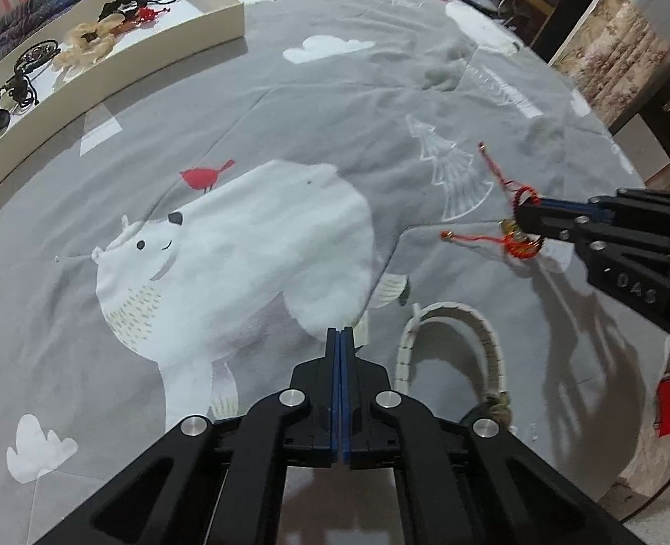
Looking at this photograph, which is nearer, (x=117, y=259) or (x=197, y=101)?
(x=117, y=259)

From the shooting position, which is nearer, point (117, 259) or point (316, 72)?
point (117, 259)

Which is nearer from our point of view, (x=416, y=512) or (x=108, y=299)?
(x=416, y=512)

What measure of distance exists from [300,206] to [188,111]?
0.106 metres

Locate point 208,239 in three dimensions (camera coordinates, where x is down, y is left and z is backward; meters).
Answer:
(-0.016, 0.062, -0.145)

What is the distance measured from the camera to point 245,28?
20.7 cm

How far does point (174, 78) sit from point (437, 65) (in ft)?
0.718

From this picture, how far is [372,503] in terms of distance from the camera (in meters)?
0.116

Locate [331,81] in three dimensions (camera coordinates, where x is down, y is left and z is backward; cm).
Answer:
(-13.6, 0.3, -19.3)

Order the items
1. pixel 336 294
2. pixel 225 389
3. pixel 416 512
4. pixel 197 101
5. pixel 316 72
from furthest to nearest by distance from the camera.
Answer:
1. pixel 316 72
2. pixel 197 101
3. pixel 336 294
4. pixel 225 389
5. pixel 416 512

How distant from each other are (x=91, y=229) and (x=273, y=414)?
0.490 feet

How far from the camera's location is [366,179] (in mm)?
169

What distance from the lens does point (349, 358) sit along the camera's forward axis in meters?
0.097

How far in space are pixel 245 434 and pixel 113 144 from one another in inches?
7.66

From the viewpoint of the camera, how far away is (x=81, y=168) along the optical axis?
145mm

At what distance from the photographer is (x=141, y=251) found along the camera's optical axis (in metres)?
0.137

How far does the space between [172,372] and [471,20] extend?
1.534 ft

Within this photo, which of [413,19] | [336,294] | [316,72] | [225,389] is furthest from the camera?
[413,19]

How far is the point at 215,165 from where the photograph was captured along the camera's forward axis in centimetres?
15.9

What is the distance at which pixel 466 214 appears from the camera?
0.567 ft

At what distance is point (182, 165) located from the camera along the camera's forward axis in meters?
0.156

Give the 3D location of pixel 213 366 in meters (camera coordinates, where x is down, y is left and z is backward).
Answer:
(0.042, 0.054, -0.127)

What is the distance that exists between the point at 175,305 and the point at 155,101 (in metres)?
0.147
